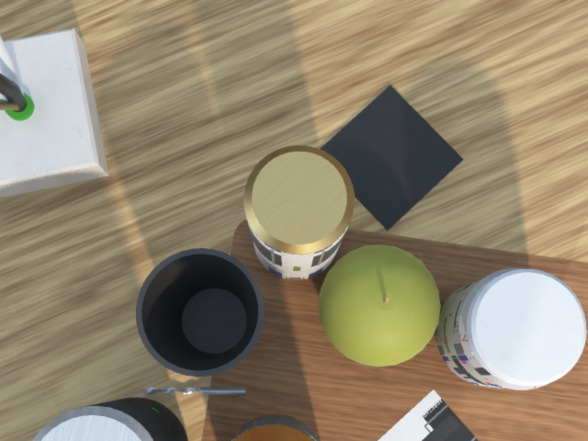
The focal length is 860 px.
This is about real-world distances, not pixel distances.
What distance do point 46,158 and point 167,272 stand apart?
0.12 metres

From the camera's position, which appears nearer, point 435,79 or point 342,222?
point 342,222

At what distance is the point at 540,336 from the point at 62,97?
0.31 metres

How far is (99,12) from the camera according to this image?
1.847 feet

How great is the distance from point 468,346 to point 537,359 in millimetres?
36

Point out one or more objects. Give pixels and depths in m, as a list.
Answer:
- cup (199,312): 0.527 m
- can (298,210): 0.406 m
- tile (391,156): 0.547 m

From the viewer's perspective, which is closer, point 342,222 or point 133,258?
point 342,222

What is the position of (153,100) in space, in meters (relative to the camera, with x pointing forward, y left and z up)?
(0.554, 0.090, 0.077)

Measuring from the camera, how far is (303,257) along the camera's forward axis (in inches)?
16.52

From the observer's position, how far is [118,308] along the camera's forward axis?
0.53 metres

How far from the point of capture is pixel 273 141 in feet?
1.80

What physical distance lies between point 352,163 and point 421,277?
100 millimetres

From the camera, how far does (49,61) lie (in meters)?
0.52

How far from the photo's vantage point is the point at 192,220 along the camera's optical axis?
54.1 centimetres

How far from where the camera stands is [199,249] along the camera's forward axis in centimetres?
44.3

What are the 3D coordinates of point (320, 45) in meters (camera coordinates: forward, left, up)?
(0.561, -0.017, 0.114)

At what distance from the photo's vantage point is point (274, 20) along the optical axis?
56.3 centimetres
